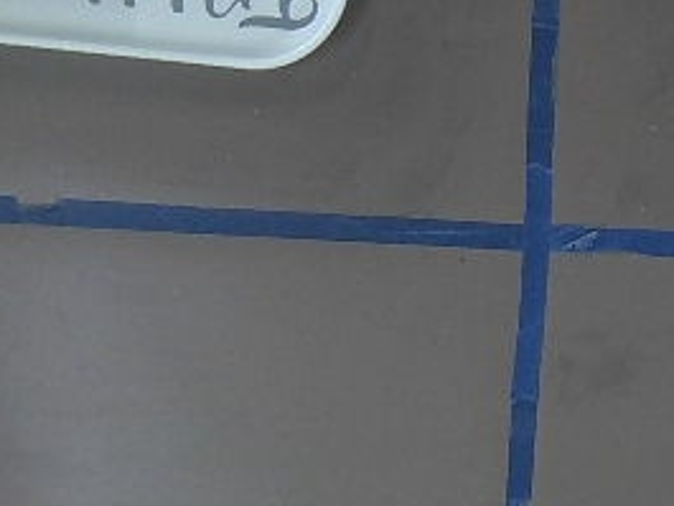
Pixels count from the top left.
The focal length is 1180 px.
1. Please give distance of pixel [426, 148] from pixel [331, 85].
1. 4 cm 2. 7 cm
1.
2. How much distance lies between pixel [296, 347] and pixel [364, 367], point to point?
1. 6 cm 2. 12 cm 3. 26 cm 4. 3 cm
4.
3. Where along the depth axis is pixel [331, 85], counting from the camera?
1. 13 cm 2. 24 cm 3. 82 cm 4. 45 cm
4.
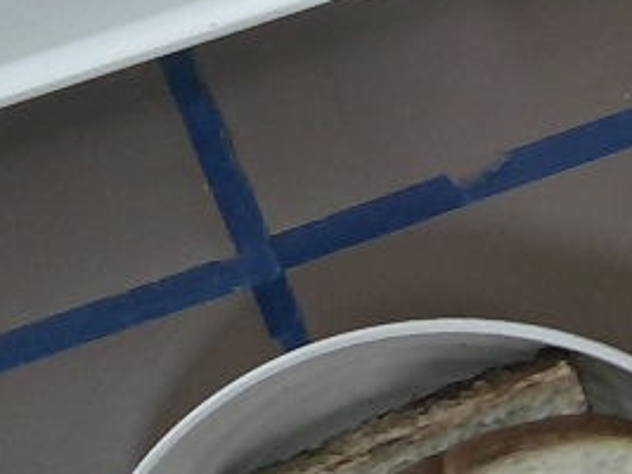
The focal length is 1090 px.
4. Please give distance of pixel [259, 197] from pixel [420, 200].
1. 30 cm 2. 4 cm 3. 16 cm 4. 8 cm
2.
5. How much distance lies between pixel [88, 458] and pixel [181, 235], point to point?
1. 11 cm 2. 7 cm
2.
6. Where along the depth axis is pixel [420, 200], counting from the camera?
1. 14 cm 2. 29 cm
2.
